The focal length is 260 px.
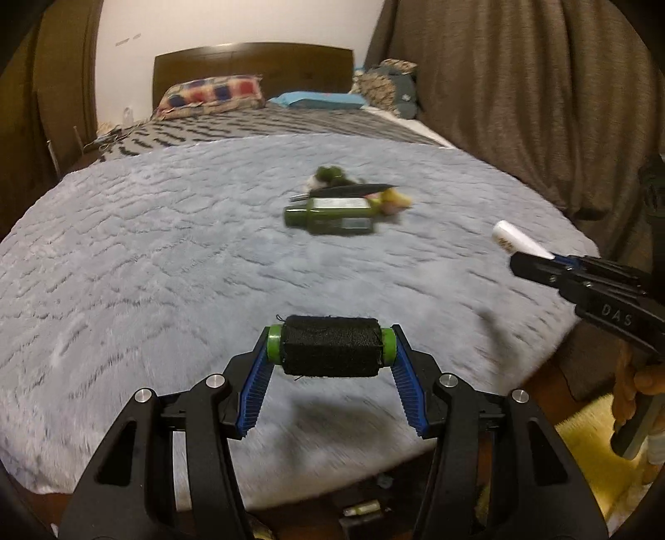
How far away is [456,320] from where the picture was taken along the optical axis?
8.25 inches

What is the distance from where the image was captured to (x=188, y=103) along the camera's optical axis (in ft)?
3.39

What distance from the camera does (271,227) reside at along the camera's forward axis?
29.0 centimetres

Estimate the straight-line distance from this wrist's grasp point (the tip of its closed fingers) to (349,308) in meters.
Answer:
0.08

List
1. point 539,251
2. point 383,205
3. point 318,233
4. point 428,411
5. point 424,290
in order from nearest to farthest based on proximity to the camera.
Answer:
1. point 428,411
2. point 539,251
3. point 424,290
4. point 318,233
5. point 383,205

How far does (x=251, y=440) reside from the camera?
12.9 cm

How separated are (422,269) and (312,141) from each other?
19.80 inches

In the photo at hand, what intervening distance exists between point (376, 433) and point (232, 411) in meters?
0.12

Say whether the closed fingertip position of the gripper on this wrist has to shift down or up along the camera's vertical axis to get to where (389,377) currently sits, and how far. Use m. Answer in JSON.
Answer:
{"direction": "down", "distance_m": 0.045}

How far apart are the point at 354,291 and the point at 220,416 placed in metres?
0.17

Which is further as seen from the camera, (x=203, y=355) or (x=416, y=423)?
(x=203, y=355)

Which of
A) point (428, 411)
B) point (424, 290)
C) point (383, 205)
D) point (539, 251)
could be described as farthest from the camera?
point (383, 205)

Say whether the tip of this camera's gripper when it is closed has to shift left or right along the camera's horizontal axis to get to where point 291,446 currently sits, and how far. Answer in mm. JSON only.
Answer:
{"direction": "left", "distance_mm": 26}

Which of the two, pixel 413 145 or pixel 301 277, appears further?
pixel 413 145

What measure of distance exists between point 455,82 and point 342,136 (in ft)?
2.70

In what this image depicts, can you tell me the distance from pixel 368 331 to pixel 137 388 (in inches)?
6.55

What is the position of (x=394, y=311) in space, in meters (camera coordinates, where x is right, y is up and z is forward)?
(0.052, -0.037, 0.212)

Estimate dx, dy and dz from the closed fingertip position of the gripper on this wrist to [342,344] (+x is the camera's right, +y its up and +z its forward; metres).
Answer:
(0.004, 0.005, -0.034)

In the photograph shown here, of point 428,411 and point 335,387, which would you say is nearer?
point 428,411

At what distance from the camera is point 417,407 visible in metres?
0.07

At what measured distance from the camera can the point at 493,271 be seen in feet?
0.88

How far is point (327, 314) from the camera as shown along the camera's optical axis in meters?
0.20

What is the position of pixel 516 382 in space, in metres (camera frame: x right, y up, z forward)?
(0.165, -0.104, 0.170)

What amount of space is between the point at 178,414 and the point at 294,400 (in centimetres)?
10.1

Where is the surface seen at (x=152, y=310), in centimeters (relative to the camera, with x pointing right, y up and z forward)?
(-15.5, -3.6, 17.8)

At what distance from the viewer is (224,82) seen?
1.07 meters

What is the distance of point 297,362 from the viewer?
0.10 meters
